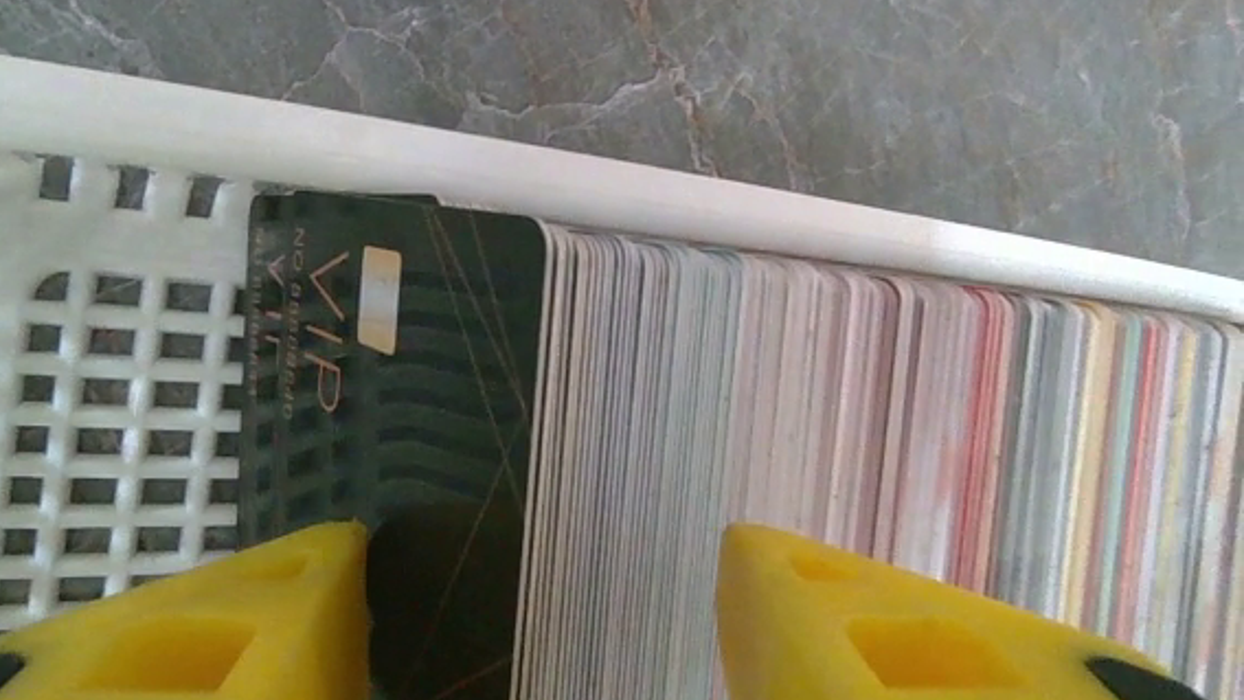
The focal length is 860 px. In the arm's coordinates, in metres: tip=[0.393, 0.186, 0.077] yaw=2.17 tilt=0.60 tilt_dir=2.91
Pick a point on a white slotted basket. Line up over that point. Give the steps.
White slotted basket: at (499, 174)
Going straight down, the gripper lands at: (554, 565)
Offset right in the image ~ 0.001 m
Offset up in the image ~ 0.042 m
Image right, in the arm's axes = (cos(yaw), sin(yaw)) = (cos(2.17), sin(2.17)) = (-0.564, 0.826)
Image up, in the arm's axes = (-sin(yaw), cos(yaw)) = (-0.826, -0.564)
Move = offset right * image right + offset up * image up = 0.001 * (-0.564, 0.826) + 0.042 * (-0.826, -0.564) = (-0.035, -0.023) m
Target = tip + move = (0.393, 0.186) + (-0.035, -0.023) = (0.358, 0.163) m
Distance to move = sqrt((-0.035)**2 + (-0.023)**2) = 0.042 m
Lined up to begin with (within 0.02 m)? 0.042 >= 0.02, so no
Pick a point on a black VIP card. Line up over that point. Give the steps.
Black VIP card: at (400, 360)
Going straight down, the gripper lands at: (554, 565)
Offset right in the image ~ -0.014 m
Offset up in the image ~ 0.022 m
Image right, in the arm's axes = (cos(yaw), sin(yaw)) = (cos(2.17), sin(2.17)) = (-0.564, 0.826)
Image up, in the arm's axes = (-sin(yaw), cos(yaw)) = (-0.826, -0.564)
Move = offset right * image right + offset up * image up = -0.014 * (-0.564, 0.826) + 0.022 * (-0.826, -0.564) = (-0.010, -0.024) m
Target = tip + move = (0.393, 0.186) + (-0.010, -0.024) = (0.383, 0.162) m
Distance to move = sqrt((-0.010)**2 + (-0.024)**2) = 0.026 m
Lined up to begin with (within 0.02 m)? 0.026 >= 0.02, so no
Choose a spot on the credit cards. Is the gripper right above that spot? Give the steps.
Credit cards: at (828, 426)
Going straight down, the gripper lands at: (554, 565)
Offset right in the image ~ 0.041 m
Offset up in the image ~ 0.010 m
Image right, in the arm's axes = (cos(yaw), sin(yaw)) = (cos(2.17), sin(2.17)) = (-0.564, 0.826)
Image up, in the arm's axes = (-sin(yaw), cos(yaw)) = (-0.826, -0.564)
Move = offset right * image right + offset up * image up = 0.041 * (-0.564, 0.826) + 0.010 * (-0.826, -0.564) = (-0.031, 0.028) m
Target = tip + move = (0.393, 0.186) + (-0.031, 0.028) = (0.362, 0.214) m
Distance to move = sqrt((-0.031)**2 + 0.028**2) = 0.042 m
Lined up (within 0.02 m)? 0.042 >= 0.02, so no
